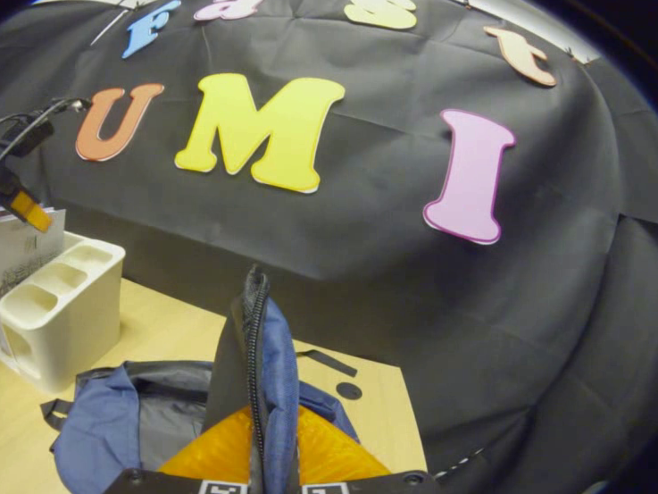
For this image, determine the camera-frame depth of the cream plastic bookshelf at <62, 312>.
22.7 cm
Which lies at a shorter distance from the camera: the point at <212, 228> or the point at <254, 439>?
the point at <254, 439>
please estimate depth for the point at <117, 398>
24.6 cm
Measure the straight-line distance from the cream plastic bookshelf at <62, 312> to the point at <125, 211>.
45.6 cm
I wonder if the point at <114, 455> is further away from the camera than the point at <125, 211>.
no
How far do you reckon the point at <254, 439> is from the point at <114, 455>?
27.8 cm
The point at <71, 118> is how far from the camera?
57.0 cm
